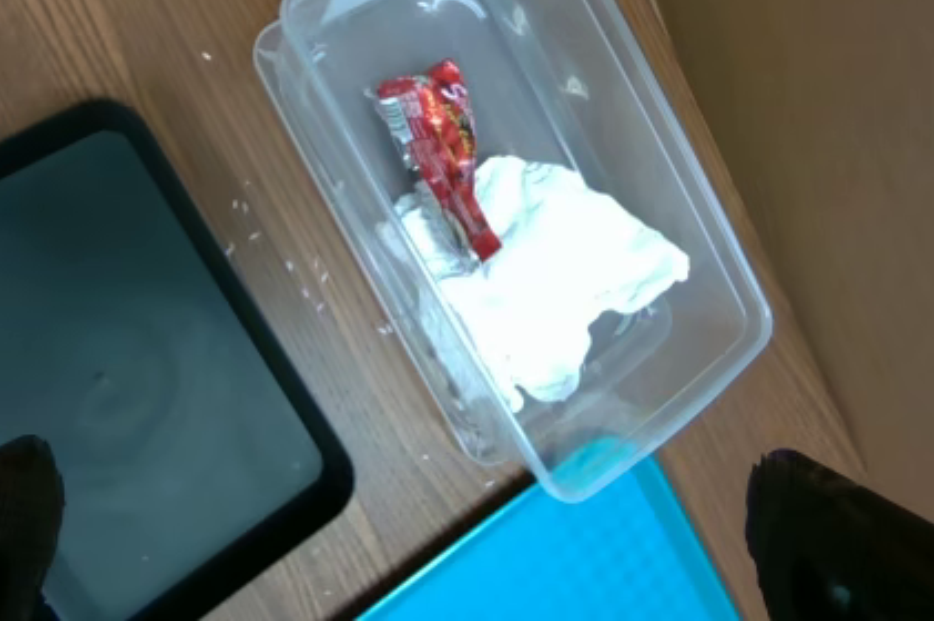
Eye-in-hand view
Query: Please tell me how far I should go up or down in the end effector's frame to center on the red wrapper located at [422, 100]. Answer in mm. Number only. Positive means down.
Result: 64
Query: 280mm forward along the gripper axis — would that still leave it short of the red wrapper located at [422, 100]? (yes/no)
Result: Yes
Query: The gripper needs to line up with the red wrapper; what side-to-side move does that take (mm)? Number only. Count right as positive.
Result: 8
